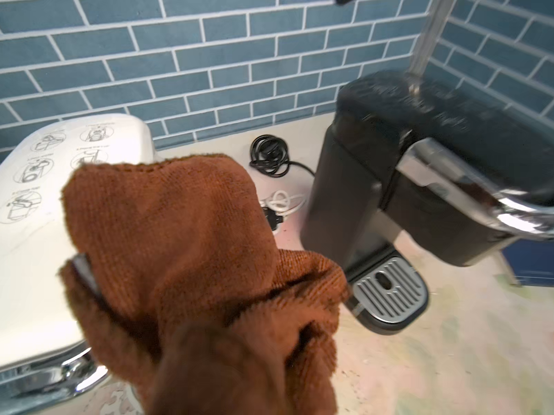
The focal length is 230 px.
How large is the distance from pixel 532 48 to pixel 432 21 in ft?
0.754

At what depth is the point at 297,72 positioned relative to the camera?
0.595 metres

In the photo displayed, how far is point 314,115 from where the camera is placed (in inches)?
27.77

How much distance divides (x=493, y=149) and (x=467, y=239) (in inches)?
2.28

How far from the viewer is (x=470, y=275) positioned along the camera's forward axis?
1.230 feet

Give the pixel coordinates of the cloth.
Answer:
(178, 233)

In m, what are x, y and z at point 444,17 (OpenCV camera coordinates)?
(0.403, -0.429, 0.609)

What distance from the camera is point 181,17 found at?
0.432 m

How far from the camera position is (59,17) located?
1.185 ft

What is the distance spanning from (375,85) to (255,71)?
0.412m

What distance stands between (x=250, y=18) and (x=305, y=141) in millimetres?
253

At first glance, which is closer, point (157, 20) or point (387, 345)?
point (387, 345)

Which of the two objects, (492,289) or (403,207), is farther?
(492,289)

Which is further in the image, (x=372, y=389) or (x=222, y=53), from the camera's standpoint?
(x=222, y=53)

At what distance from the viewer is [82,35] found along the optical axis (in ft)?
1.266

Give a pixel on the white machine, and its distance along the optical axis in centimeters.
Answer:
[15,251], 13.6 centimeters

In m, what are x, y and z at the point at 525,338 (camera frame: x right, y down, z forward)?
(0.342, 0.168, 0.321)

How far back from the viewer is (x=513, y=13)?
50.2cm

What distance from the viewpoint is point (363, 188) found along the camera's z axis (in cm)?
23.3
